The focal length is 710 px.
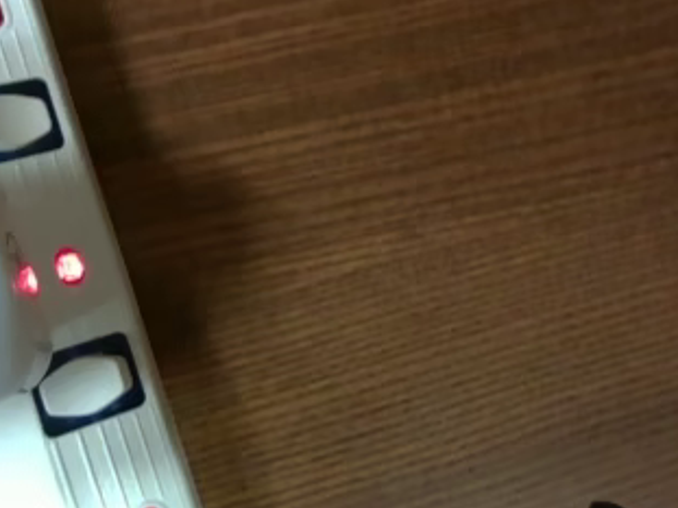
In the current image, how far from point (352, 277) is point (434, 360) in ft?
0.088

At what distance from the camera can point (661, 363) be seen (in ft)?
0.577

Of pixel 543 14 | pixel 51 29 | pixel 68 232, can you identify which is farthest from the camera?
pixel 543 14

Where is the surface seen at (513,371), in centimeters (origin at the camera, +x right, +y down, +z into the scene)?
(3.9, 2.7, 16.9)

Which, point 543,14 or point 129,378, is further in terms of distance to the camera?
point 543,14

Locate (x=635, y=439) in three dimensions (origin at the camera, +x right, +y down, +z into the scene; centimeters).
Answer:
(6.8, 4.3, 17.4)

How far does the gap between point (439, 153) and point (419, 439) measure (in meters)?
0.066

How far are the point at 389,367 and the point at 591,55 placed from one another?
8.8 cm

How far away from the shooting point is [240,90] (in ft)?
0.533

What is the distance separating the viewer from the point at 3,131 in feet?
0.429

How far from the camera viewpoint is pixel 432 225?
6.63 inches

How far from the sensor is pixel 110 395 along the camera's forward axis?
133mm

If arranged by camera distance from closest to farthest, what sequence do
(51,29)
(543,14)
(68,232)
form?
1. (68,232)
2. (51,29)
3. (543,14)

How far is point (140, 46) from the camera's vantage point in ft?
0.522

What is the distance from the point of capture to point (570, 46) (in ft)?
0.582

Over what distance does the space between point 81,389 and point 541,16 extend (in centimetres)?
13.5

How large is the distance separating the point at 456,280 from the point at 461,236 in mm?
10

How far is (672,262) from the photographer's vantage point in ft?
0.585

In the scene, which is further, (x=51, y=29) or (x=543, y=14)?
(x=543, y=14)

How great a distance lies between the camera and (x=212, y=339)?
0.157 metres

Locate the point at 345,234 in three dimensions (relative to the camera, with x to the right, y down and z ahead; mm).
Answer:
(1, -4, 164)

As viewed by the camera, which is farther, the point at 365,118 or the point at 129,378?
the point at 365,118

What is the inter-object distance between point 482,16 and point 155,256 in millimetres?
95
